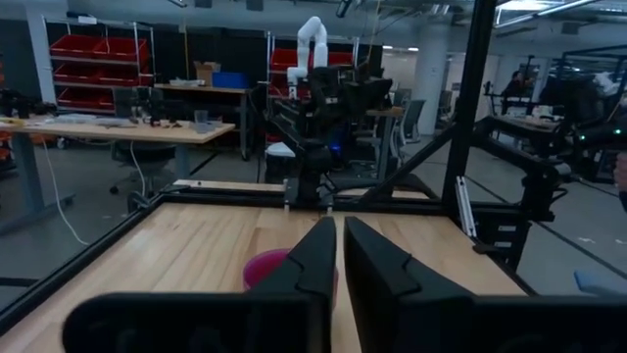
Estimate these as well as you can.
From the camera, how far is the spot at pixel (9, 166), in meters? approximately 3.327 meters
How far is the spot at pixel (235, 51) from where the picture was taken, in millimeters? approximately 4815 millimeters
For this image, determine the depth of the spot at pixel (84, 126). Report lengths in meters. approximately 2.287 meters
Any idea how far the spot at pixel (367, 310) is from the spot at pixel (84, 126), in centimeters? approximately 281.6 centimeters
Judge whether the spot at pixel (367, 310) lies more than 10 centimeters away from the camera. no
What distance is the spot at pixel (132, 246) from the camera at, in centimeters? approximately 59.6 centimeters
